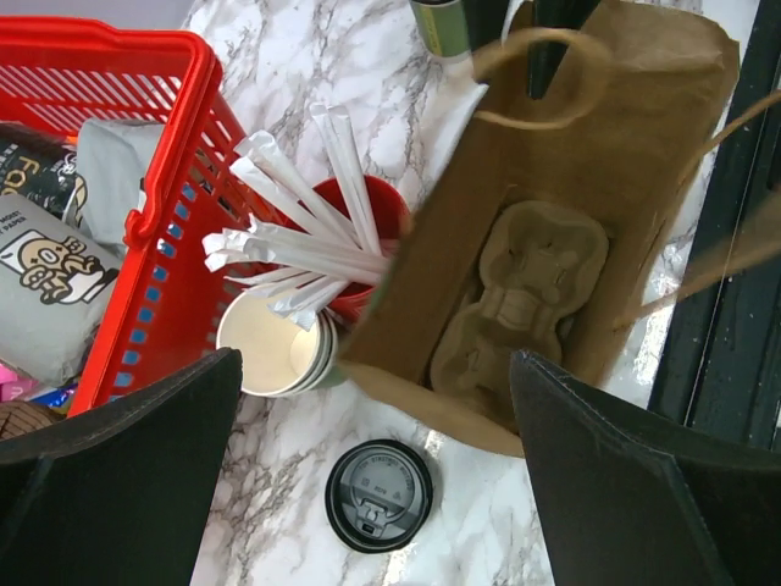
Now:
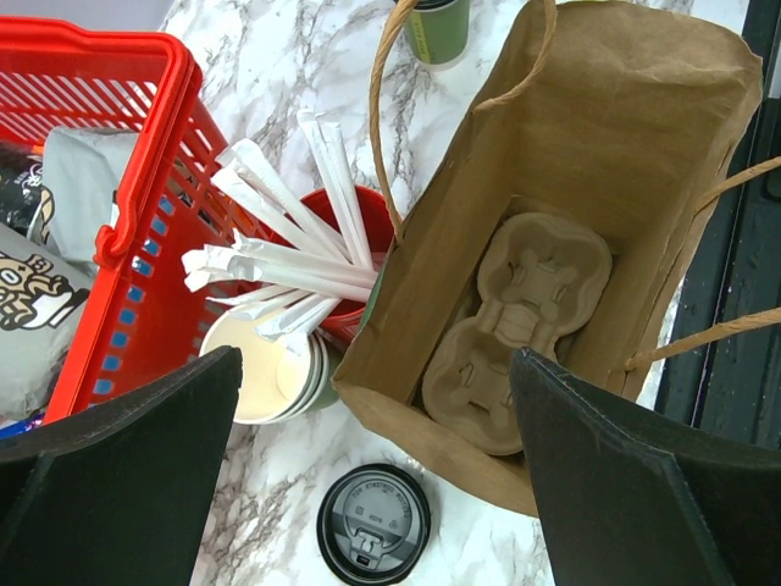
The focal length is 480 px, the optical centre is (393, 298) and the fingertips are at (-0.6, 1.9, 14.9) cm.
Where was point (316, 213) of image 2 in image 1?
[328, 200]
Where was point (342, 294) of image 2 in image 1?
[351, 277]
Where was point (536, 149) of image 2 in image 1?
[532, 140]
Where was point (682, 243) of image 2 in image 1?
[666, 214]
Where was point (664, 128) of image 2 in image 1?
[652, 113]
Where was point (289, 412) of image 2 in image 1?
[300, 386]
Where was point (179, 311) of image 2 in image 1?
[200, 290]
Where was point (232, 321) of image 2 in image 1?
[248, 300]
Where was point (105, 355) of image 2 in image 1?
[132, 330]
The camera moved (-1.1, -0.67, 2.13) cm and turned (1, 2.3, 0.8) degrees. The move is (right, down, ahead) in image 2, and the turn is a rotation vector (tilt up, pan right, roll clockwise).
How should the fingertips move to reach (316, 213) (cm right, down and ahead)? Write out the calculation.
In image 1: (328, 200)
Lens distortion: small
With the camera's turn undone = (328, 200) rotated by (-1, -2.3, -0.8) degrees = (307, 209)
Parallax in x = 307 − 316 = -9 px, too small to triangulate
Depth ≈ 37.8 cm
Right of the camera = (x − centre x) × depth / focal length = (316 − 393) × 37.8 / 480 = -6.1 cm
Down from the camera = (y − centre y) × depth / focal length = (213 − 298) × 37.8 / 480 = -6.7 cm
From the fingertips = (right, down, depth) − fingertips = (-6.1, -6.7, 37.8) − (-0.6, 1.9, 14.9) = (-5.5, -8.6, 22.9) cm
If I closed now, would that point be between the fingertips? no
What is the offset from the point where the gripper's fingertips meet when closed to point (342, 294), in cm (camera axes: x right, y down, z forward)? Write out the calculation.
In image 1: (351, 277)
Lens distortion: small, but the point shifts too little to triangulate reliably
Depth ≈ 36.3 cm
Right of the camera = (x − centre x) × depth / focal length = (342 − 393) × 36.3 / 480 = -3.9 cm
Down from the camera = (y − centre y) × depth / focal length = (294 − 298) × 36.3 / 480 = -0.3 cm
From the fingertips = (right, down, depth) − fingertips = (-3.9, -0.3, 36.3) − (-0.6, 1.9, 14.9) = (-3.3, -2.2, 21.4) cm
If I closed now, would that point be between the fingertips? no
